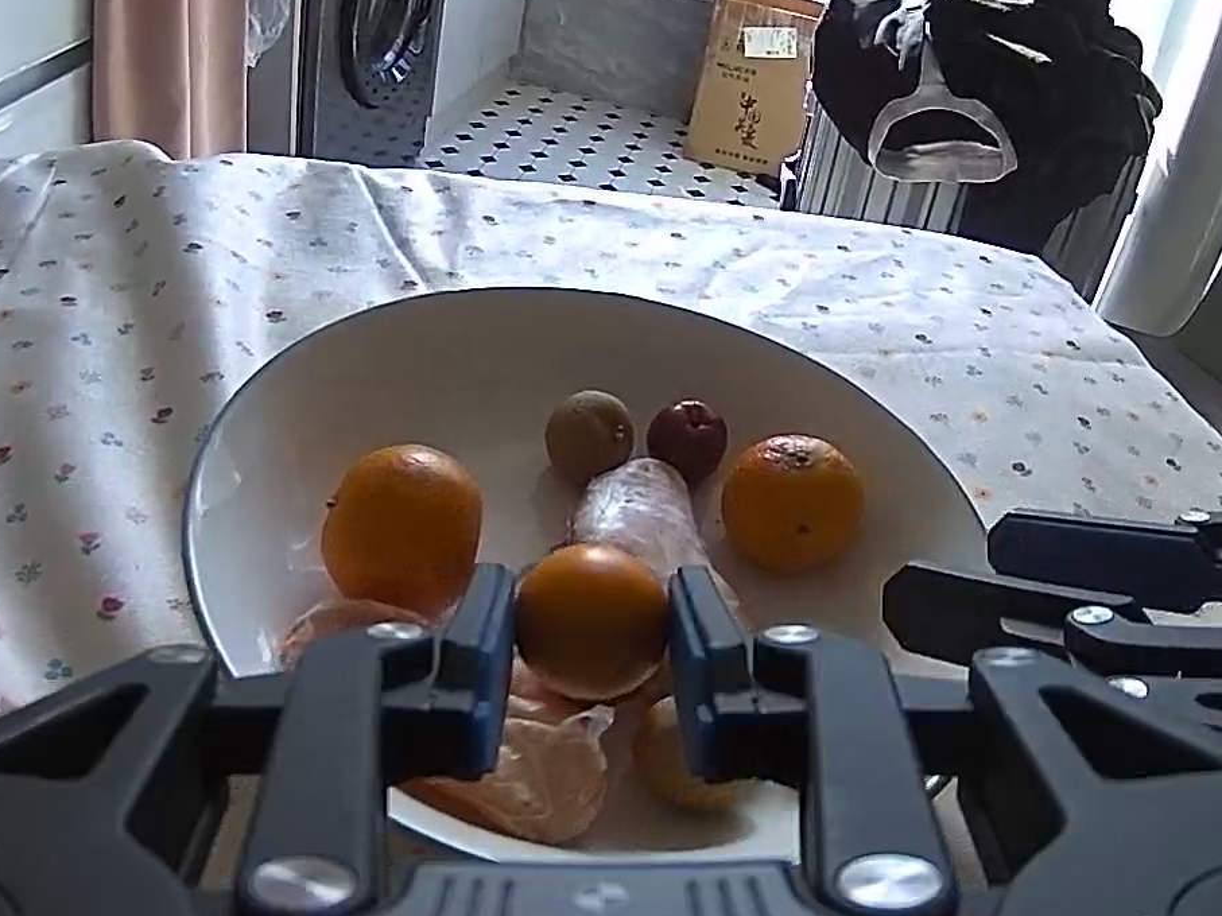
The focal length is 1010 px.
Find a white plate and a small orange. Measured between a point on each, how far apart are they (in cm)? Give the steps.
White plate: at (461, 373), depth ≈ 30.4 cm
Small orange: at (791, 496), depth ≈ 26.8 cm
Difference across the image ≈ 10.0 cm
Depth difference = 30.4 − 26.8 = 3.6 cm
Total distance = √(difference across the image² + depth difference²) = √(10.0² + 3.6²) = 10.6 cm
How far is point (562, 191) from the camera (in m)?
0.487
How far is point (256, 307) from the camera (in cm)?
35.5
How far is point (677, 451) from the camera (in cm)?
30.0
